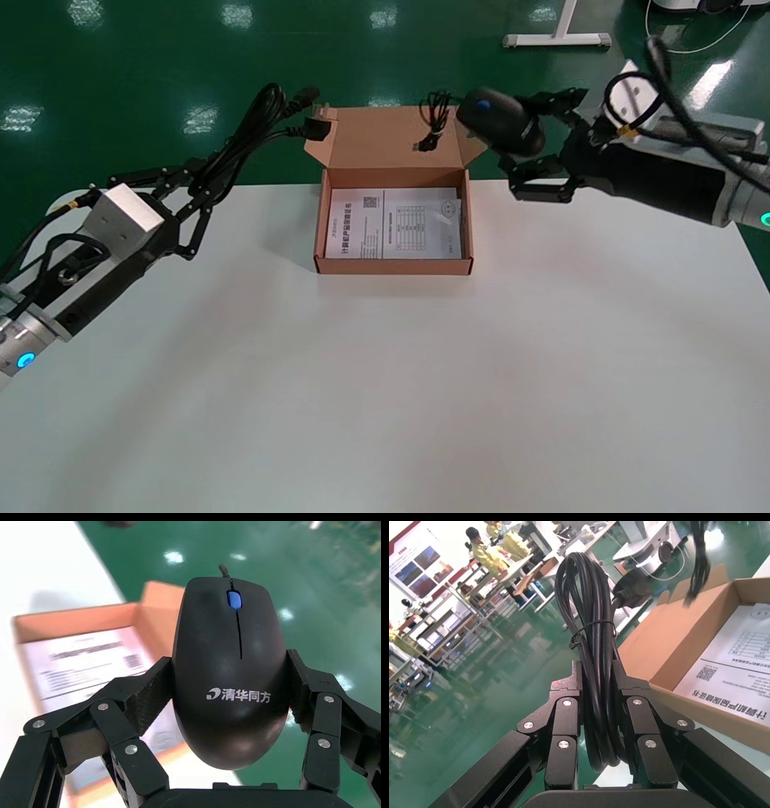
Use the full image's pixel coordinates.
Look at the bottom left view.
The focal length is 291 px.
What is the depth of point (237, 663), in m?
0.128
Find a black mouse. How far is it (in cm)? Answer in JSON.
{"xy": [233, 655], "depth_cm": 12.9}
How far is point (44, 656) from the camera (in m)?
0.379
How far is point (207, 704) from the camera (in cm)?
12.5
